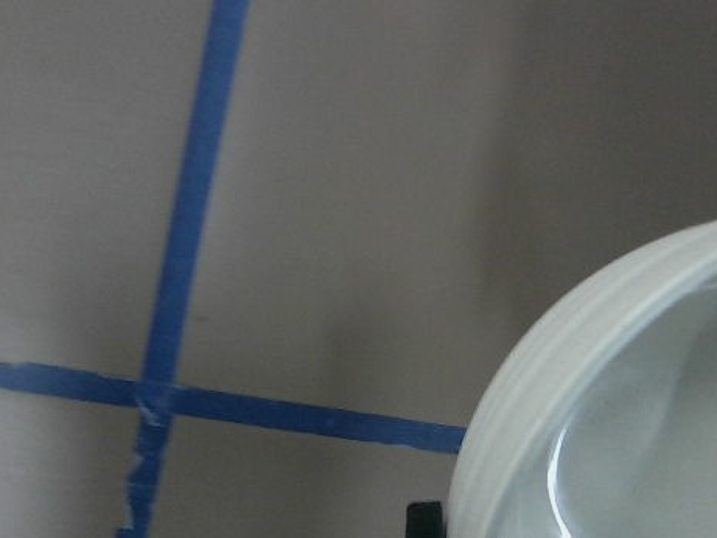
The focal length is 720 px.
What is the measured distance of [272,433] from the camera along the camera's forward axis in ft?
0.77

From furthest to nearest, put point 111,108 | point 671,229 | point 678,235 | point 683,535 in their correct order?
point 671,229 > point 111,108 > point 683,535 > point 678,235

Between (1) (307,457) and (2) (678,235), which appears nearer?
(2) (678,235)

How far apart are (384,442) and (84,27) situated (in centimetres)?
15.6

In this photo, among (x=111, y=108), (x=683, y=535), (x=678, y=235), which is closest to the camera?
(x=678, y=235)

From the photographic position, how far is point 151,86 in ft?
0.70

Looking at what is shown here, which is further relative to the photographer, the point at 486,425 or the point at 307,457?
the point at 307,457

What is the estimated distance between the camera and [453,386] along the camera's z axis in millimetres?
238

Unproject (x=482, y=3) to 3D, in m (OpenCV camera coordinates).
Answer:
(0.037, -0.080, 0.217)

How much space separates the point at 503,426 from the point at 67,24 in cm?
16.5

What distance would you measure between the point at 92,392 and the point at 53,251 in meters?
0.04

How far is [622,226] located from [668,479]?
3.24 inches

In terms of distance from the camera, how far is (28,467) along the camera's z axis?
23.0cm

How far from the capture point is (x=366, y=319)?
0.759 ft

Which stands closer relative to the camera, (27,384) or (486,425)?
(486,425)

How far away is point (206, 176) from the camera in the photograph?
0.22m

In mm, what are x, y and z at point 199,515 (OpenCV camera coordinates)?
(-52, 81, 238)

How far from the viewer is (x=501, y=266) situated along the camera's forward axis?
0.23 meters

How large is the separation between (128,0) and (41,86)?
0.04 meters

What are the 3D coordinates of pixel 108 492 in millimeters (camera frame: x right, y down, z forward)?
(-80, 72, 234)

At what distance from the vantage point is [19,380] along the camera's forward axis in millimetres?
224

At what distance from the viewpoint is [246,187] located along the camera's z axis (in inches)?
8.69

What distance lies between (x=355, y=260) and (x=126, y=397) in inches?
3.29
